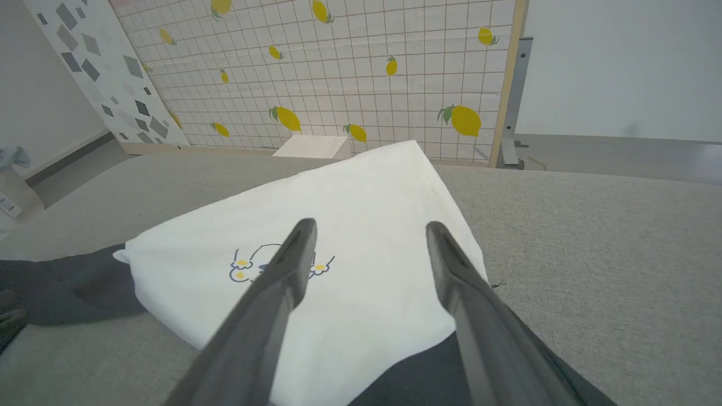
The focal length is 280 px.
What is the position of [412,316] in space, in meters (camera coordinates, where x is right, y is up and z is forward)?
(0.034, -0.074, 0.178)

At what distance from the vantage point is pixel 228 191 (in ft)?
1.235

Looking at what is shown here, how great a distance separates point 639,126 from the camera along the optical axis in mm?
807

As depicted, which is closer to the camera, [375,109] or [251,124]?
[375,109]

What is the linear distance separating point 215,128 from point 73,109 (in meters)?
1.176

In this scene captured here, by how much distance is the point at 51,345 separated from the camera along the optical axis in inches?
8.82

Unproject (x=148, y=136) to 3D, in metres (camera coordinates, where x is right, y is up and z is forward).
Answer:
(-1.038, 0.320, 1.346)

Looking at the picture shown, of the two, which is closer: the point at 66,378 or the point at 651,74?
the point at 66,378

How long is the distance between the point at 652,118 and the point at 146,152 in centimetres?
209.4

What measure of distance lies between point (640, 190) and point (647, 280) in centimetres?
13.6

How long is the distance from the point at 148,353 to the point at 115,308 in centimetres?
6.5

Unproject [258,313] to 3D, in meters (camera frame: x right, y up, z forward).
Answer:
(-0.024, -0.027, 0.066)

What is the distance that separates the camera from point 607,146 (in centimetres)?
87.6

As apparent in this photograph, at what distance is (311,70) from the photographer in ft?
2.809

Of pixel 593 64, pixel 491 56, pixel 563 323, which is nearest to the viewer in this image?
pixel 563 323

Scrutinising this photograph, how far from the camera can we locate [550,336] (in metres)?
0.179

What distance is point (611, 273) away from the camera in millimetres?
207

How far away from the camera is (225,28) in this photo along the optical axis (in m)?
0.856

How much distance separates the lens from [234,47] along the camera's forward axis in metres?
0.890

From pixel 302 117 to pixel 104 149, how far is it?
1.550 metres

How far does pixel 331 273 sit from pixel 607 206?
0.277 metres

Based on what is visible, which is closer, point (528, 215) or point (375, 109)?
point (528, 215)

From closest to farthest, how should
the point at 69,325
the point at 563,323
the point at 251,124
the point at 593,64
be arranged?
the point at 563,323, the point at 69,325, the point at 593,64, the point at 251,124
